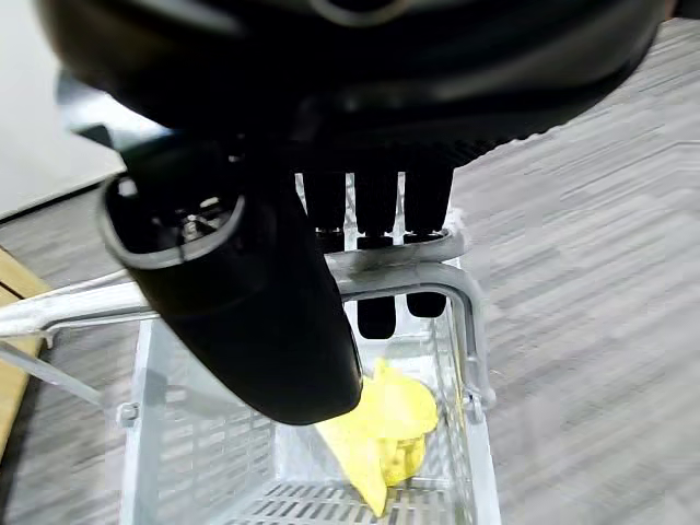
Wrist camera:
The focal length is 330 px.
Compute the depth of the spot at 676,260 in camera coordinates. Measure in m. 0.738
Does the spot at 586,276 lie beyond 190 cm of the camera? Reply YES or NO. NO.
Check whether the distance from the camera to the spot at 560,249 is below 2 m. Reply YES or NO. YES.
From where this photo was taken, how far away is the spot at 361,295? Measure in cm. 9.9
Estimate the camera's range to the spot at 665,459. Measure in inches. 19.7
